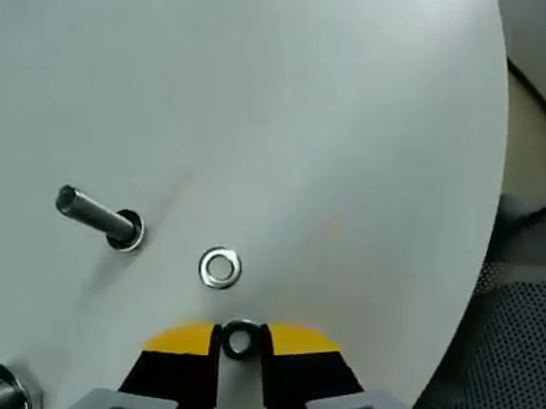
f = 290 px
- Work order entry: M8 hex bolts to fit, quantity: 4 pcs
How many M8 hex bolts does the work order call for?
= The work order calls for 4 pcs.
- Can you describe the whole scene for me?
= A pale, round-edged table holds a bolt standing on its head and a shiny metal ring lying flat, with part of another metal object at the lower left. At the bottom, a gripper with black and yellow fingers has a small dark ring between its tips. Beyond the table's edge on the right are a dark mesh surface and a black cable.
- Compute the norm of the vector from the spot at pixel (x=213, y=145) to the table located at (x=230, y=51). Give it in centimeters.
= 7.1
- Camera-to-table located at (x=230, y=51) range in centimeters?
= 16.8
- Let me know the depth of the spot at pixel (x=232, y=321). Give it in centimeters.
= 12.3
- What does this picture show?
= A gripper with black and yellow fingers holds a small dark ring over a pale table, with a shiny metal ring and an upright bolt nearby.
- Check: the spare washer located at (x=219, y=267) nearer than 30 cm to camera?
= yes
